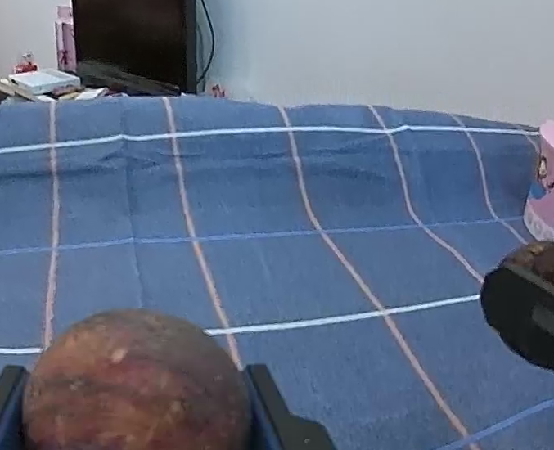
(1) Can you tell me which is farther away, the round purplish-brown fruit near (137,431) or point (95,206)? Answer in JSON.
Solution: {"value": "point (95,206)"}
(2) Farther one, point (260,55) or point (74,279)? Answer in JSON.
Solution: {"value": "point (260,55)"}
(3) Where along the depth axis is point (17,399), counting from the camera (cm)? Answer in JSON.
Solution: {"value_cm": 9.0}
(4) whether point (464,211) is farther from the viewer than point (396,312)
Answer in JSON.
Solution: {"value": true}
